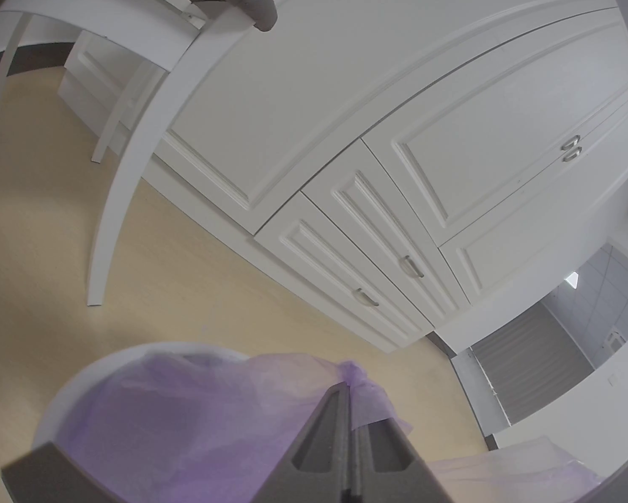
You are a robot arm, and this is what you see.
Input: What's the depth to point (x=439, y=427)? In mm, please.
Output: It's roughly 780 mm from the lens.
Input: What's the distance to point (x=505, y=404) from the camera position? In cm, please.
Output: I'd estimate 344.4 cm.
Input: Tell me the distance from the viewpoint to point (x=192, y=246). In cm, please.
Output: Maybe 52.1 cm.
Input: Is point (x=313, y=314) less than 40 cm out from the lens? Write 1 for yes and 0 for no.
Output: 0
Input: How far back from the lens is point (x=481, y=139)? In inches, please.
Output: Roughly 16.9 in.
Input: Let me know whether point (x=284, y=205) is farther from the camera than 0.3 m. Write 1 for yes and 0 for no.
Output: 1
